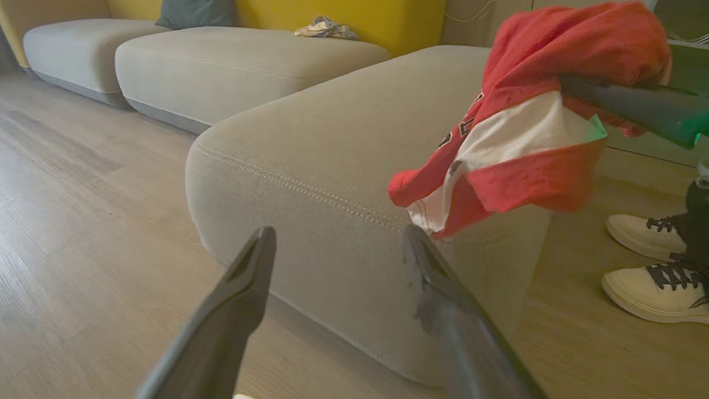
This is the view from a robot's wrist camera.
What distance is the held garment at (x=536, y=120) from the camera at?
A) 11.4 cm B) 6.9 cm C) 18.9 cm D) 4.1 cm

C)

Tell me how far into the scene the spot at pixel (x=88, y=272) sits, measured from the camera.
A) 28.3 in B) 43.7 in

A)

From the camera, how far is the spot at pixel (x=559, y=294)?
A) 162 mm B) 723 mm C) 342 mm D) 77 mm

B)

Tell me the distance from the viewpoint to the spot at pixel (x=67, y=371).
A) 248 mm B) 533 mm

B)

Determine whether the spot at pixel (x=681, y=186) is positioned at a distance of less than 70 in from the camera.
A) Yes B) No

A)

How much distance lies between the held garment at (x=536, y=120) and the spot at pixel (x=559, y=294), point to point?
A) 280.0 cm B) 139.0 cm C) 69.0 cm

C)

